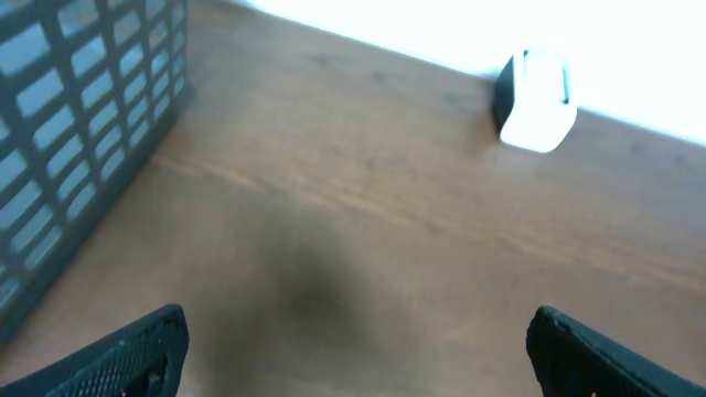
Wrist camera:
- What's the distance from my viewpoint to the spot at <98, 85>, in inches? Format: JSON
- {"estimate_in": 8.2}
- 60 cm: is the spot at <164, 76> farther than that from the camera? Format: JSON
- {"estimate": false}
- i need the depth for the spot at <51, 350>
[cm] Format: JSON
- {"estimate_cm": 22.7}
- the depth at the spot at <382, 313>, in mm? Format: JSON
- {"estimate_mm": 299}
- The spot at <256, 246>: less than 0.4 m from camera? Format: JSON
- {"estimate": true}
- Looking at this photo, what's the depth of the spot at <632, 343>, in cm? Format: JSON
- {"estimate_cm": 34.3}
